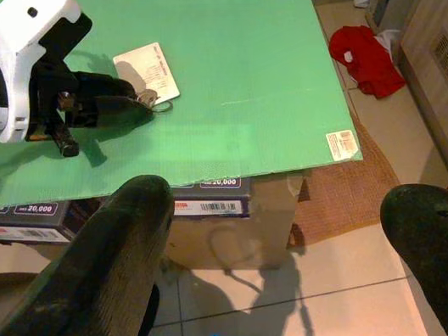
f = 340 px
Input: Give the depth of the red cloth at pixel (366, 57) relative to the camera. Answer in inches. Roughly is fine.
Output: Roughly 39 inches from the viewpoint.
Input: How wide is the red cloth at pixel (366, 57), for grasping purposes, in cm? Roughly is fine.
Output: 12 centimeters or so.
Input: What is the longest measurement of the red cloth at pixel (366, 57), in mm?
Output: I make the red cloth at pixel (366, 57) about 254 millimeters.
